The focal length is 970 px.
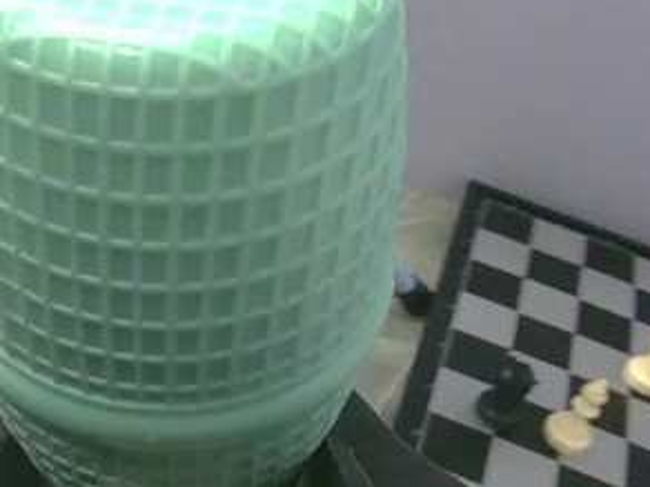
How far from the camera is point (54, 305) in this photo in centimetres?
7.8

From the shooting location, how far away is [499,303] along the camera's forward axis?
0.609 meters

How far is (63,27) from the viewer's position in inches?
2.54

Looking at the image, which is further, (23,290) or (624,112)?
(624,112)

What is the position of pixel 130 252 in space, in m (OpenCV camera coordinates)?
(-0.015, 0.001, 0.074)

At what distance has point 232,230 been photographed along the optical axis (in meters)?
0.075

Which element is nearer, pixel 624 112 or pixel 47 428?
pixel 47 428

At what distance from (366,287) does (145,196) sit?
0.027 m

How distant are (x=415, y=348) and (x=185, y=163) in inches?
20.73

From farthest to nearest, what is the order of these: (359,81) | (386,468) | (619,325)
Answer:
1. (619,325)
2. (386,468)
3. (359,81)

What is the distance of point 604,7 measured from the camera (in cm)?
61.9

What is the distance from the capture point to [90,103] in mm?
66

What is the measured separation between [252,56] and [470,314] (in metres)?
0.538

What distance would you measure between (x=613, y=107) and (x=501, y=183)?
91mm

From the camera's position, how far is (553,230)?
0.684 meters

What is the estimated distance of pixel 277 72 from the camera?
69 mm

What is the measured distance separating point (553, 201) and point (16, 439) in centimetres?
63.3

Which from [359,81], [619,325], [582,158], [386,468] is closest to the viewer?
[359,81]

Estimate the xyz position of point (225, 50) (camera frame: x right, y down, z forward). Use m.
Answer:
(-0.007, -0.013, 0.066)

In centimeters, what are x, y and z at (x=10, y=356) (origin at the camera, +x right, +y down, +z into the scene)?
(-2.8, 1.0, 8.4)

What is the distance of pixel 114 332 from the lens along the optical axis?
0.260ft
